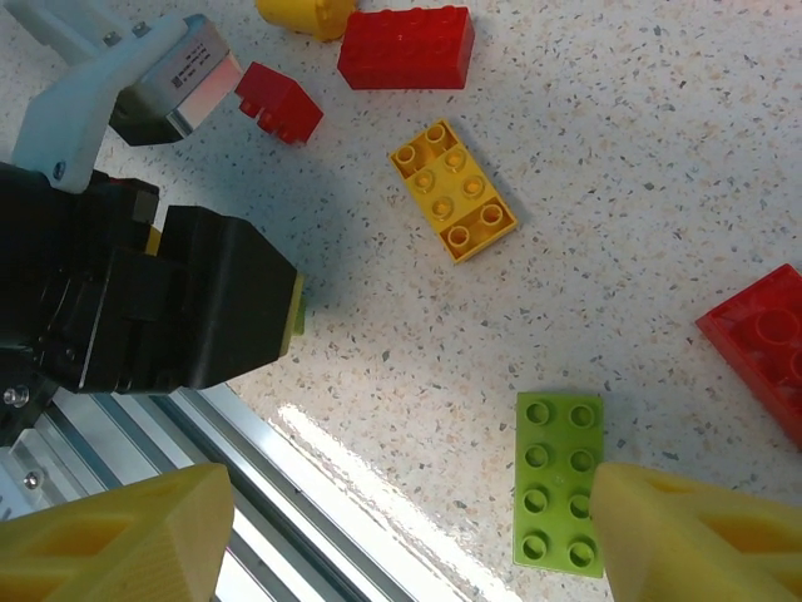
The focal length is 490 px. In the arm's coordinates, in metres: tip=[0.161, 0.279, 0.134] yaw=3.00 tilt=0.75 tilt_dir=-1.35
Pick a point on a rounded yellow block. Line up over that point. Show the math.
Rounded yellow block: pixel (327, 24)
Where the gripper would land: (499, 451)
Gap right in the image ≈ -0.075 m
Gap up in the image ≈ 0.218 m
Image right, in the arm's axes = (cos(yaw), sin(yaw)) = (cos(3.00), sin(3.00)) = (-0.990, 0.141)
Image up, in the arm's axes = (-sin(yaw), cos(yaw)) = (-0.141, -0.990)
Move = gap right × image right + gap up × image up = -0.075 × (-0.990, 0.141) + 0.218 × (-0.141, -0.990) = (0.044, -0.226) m
New position = tip + move = (0.161, 0.279) + (0.044, -0.226) = (0.205, 0.053) m
Distance to move = √(0.044² + (-0.226)²) = 0.230 m
Lined up before the move (within 0.02 m)? 0.230 ≥ 0.02, so no
